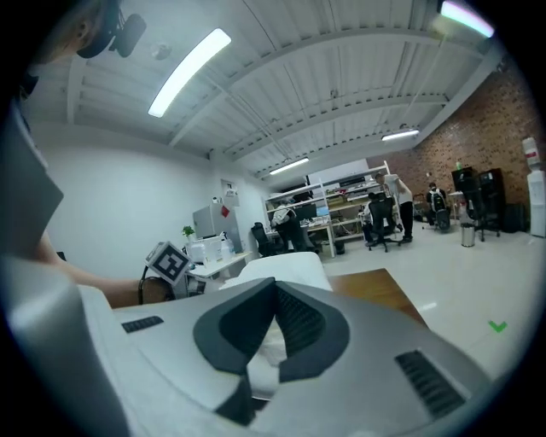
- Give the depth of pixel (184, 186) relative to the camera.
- The camera is 189.6 cm from pixel (184, 186).
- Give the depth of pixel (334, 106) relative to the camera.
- The camera is 178.0 cm from pixel (334, 106).
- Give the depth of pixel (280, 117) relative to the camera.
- The camera is 198.2 cm from pixel (280, 117).
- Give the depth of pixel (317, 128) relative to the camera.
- The camera is 244.8 cm from pixel (317, 128).
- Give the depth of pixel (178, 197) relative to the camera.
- The camera is 177.7 cm from pixel (178, 197).
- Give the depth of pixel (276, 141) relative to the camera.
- The camera is 244.7 cm from pixel (276, 141).
